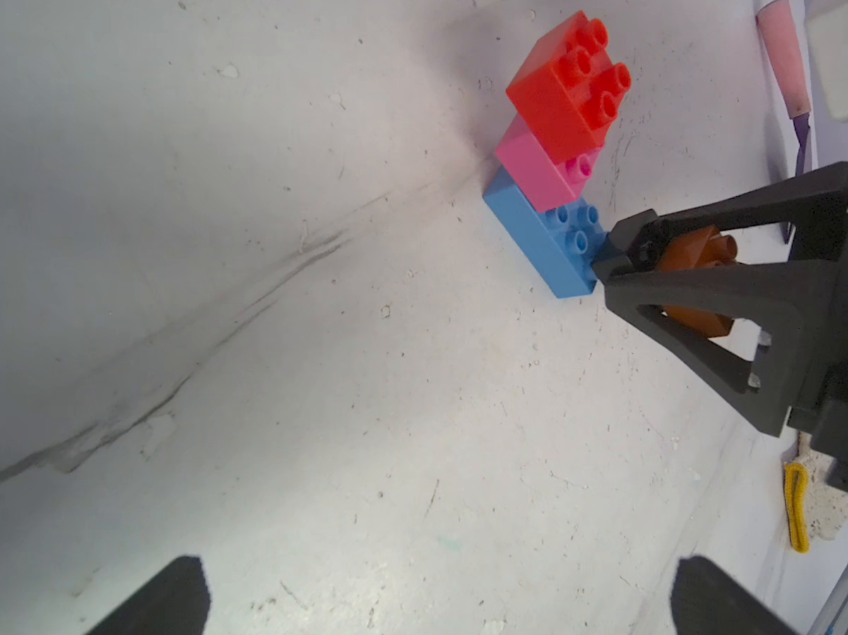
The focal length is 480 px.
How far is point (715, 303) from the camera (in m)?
0.175
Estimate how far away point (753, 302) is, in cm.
16.5
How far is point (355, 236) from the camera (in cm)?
16.3
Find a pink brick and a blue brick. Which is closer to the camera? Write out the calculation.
Pink brick: at (549, 181), depth ≈ 17.8 cm
Blue brick: at (558, 237), depth ≈ 20.4 cm
Comparison: 17.8 < 20.4
Answer: pink brick
